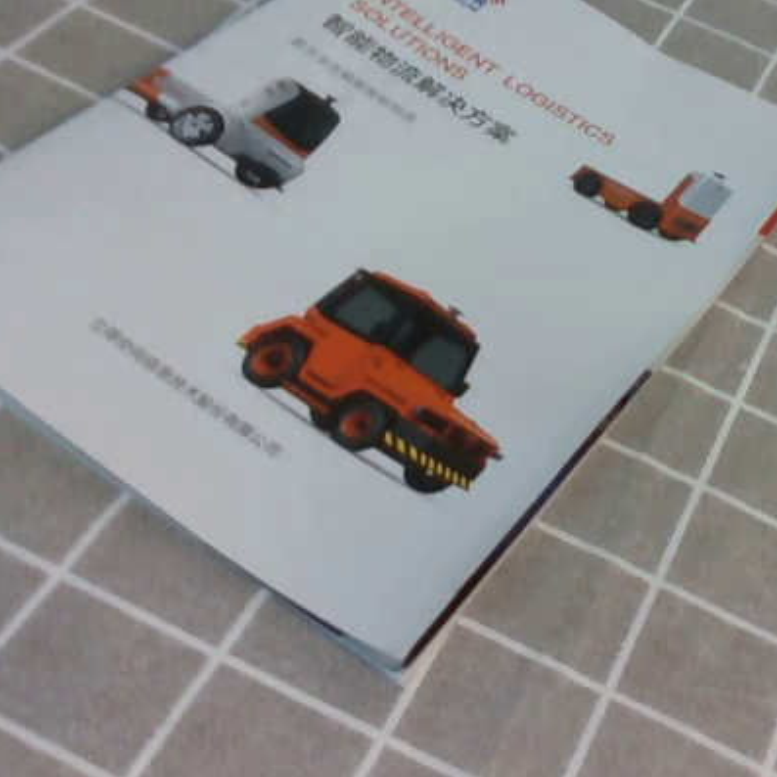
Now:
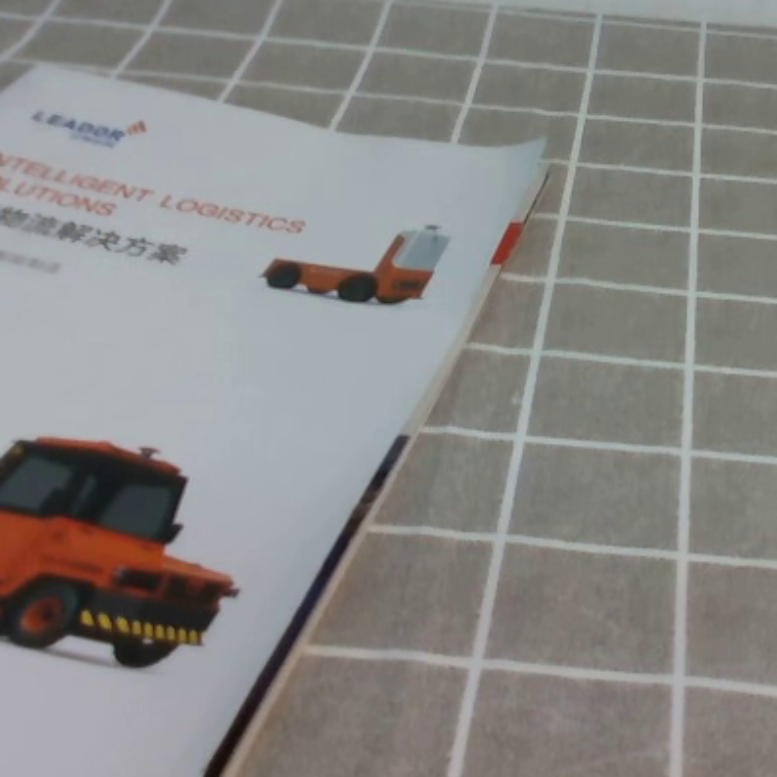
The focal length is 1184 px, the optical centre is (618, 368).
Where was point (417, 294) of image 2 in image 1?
[692, 238]
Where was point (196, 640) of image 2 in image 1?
[465, 486]
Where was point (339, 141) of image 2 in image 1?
[659, 63]
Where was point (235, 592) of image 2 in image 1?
[499, 456]
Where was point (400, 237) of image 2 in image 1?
[690, 177]
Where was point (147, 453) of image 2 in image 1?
[454, 313]
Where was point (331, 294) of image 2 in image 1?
[622, 214]
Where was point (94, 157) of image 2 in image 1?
[459, 18]
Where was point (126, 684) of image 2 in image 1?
[409, 502]
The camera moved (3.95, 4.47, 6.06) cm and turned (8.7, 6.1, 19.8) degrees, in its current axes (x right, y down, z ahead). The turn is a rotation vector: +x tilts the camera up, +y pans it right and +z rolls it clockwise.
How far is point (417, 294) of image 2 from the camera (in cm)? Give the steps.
Same point in image 1: (692, 238)
Lens distortion: small
Without the rotation = (692, 238) rotated by (-8.7, -6.1, -19.8) degrees = (551, 419)
Parallax in x = 551 − 417 = 134 px
Pixels from centre = 551 − 618 = -67 px
Depth = (focal length × move right − pixels from centre × move ahead) ÷ parallax = (1184 × 3.95 − (-67) × 6.06) ÷ 134 = (4676.8 − (-406.02)) ÷ 134 = 5082.82 ÷ 134 = 37.9 cm
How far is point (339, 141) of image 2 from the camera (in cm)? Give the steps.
Same point in image 1: (659, 63)
Lens distortion: small
Without the rotation = (659, 63) rotated by (-8.7, -6.1, -19.8) degrees = (462, 270)
Parallax in y = 270 − 141 = 129 px
Pixels from centre = 270 − 368 = -98 px
Depth = (focal length × move down − pixels from centre × move ahead) ÷ parallax = (1184 × 4.47 − (-98) × 6.06) ÷ 129 = (5292.48 − (-593.88)) ÷ 129 = 5886.36 ÷ 129 = 45.6 cm
